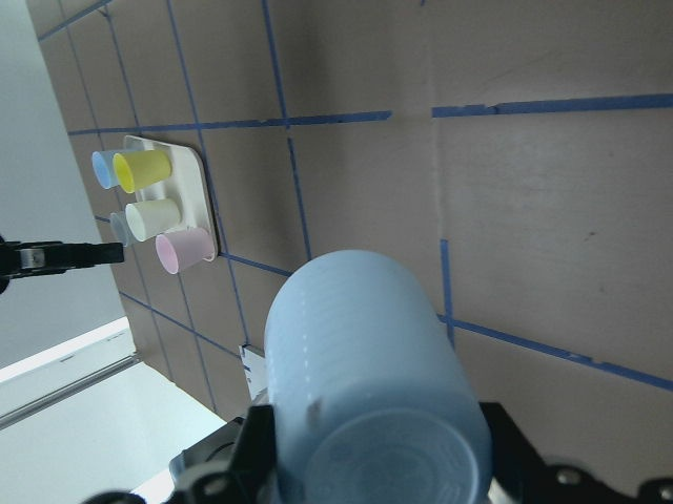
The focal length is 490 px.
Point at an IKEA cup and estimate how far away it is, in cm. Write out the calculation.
Pixel: (150, 217)
Opposite edges: (128, 225), (175, 205)
Apparent size = √((175 - 128)² + (225 - 205)²) = 51 px
Real size ≈ 10.1 cm
Depth = focal length × real size / apparent size = 490 × 10.1 / 51 = 97.0 cm
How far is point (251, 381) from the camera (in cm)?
100.3
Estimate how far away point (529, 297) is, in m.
0.487
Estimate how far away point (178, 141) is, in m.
0.899
